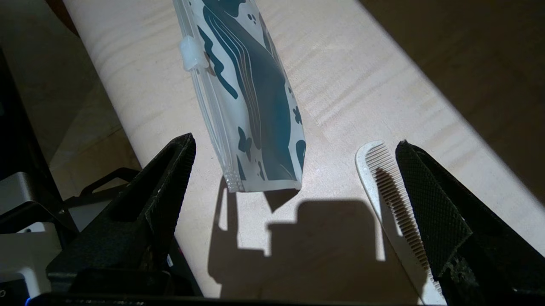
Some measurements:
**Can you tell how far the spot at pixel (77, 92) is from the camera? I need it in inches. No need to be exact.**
48 inches

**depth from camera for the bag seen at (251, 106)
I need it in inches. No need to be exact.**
5 inches

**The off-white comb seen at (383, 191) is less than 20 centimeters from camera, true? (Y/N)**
Y

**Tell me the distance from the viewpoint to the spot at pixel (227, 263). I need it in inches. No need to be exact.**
7 inches

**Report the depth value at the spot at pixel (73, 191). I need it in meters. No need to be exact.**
1.08 meters

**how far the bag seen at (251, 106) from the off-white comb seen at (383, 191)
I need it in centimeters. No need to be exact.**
10 centimeters

